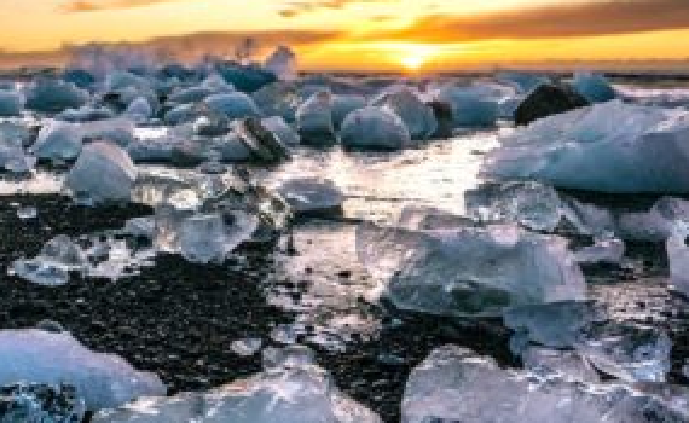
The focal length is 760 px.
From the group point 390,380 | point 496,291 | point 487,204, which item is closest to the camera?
point 390,380

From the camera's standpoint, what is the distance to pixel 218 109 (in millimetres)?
11996

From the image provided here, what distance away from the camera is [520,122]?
1087cm

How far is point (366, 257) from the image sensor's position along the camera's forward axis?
3.70 m

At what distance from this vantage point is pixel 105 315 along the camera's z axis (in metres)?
3.00

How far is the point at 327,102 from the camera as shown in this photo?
35.5 feet

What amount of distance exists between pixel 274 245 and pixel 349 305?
3.53 feet

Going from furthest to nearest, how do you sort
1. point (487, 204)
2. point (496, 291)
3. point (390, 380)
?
point (487, 204), point (496, 291), point (390, 380)

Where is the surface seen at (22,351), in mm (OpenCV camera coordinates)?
(-961, 414, 2233)

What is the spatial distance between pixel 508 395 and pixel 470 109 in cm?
1149

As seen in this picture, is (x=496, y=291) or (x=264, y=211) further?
(x=264, y=211)

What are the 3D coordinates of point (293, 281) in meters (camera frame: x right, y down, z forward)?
(-0.25, 0.31, 3.54)

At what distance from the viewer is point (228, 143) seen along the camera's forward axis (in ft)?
26.4

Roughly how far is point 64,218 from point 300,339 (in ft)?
8.59

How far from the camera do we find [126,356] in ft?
8.56

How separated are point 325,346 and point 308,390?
2.56 feet

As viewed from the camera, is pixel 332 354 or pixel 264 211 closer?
pixel 332 354

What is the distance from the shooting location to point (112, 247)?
4038 millimetres

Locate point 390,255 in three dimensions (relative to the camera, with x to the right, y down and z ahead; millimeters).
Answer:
(188, 185, 3623)

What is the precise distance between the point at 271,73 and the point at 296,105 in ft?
19.7

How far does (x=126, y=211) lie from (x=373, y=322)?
2.68 metres

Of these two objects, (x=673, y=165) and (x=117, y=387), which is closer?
(x=117, y=387)

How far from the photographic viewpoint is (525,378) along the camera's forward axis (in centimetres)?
197
